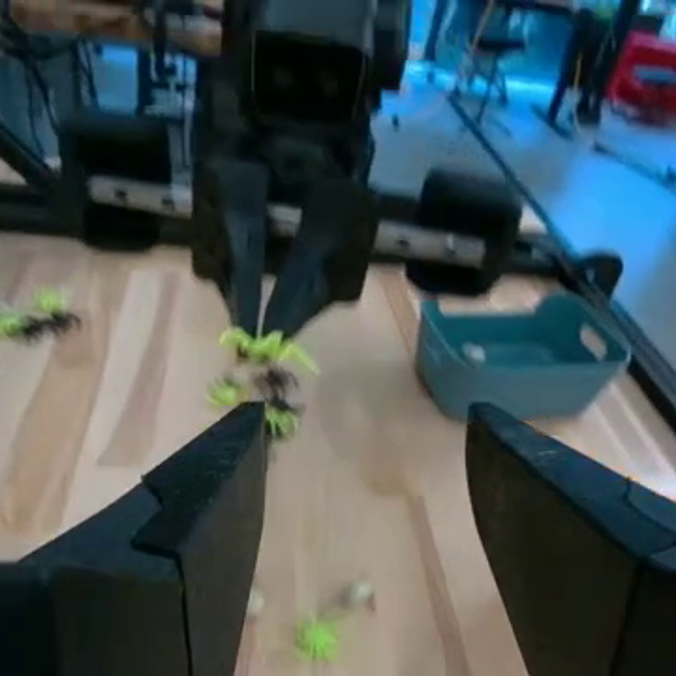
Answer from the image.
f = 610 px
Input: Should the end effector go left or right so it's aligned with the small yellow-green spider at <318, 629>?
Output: Left.
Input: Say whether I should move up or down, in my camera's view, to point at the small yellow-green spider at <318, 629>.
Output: Down.
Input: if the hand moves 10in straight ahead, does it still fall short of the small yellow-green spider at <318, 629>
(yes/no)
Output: No.
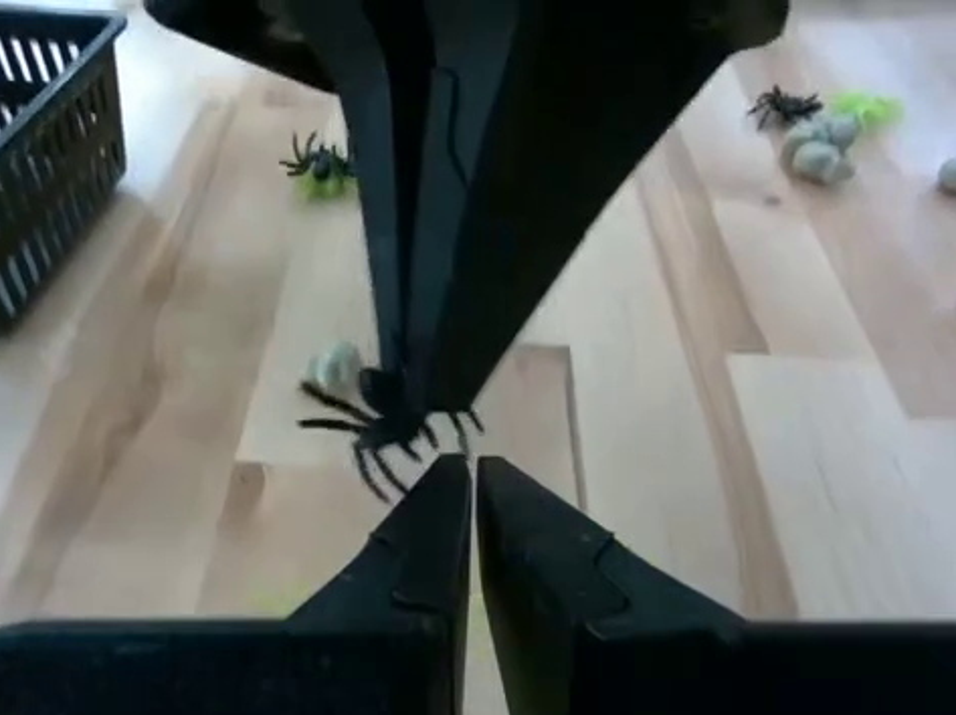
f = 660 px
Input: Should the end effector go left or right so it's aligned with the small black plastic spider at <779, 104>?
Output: Right.
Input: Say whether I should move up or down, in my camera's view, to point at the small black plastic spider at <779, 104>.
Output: Up.
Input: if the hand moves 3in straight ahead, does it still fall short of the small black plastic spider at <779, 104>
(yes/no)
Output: Yes.
